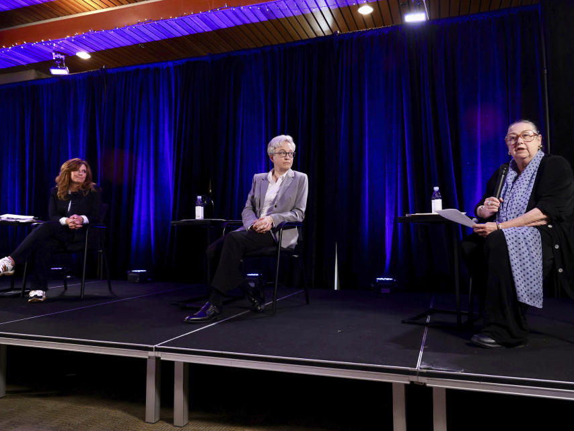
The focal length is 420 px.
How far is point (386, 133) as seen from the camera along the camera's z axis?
4125mm

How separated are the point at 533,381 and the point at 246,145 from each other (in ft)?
12.5

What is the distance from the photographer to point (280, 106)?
4.54 metres

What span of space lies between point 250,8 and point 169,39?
1.39m

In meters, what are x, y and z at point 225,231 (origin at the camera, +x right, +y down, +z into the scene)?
(-0.48, 0.12, 3.28)

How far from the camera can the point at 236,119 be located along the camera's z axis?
15.6 ft

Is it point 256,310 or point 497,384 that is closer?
point 497,384

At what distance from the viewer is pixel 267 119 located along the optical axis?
4600 millimetres

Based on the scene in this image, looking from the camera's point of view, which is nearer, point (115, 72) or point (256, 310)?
point (256, 310)

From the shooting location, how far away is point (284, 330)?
2.06 metres

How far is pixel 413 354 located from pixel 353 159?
281cm

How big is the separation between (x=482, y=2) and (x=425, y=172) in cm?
182

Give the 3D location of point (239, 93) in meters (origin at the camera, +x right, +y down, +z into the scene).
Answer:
(-0.54, -1.38, 4.76)

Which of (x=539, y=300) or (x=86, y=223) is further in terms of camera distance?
(x=86, y=223)

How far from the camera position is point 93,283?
176 inches

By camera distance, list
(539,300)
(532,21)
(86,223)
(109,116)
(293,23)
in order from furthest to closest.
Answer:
(109,116) > (293,23) > (532,21) > (86,223) > (539,300)

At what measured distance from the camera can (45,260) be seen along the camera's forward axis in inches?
123

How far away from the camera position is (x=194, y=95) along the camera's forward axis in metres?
4.95

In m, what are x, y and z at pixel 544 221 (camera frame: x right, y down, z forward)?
(1.19, 0.03, 1.89)

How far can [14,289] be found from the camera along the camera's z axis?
3.68 m

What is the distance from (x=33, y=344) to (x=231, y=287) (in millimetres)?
964

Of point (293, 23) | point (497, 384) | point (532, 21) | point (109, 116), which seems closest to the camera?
point (497, 384)

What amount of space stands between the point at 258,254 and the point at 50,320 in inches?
47.5
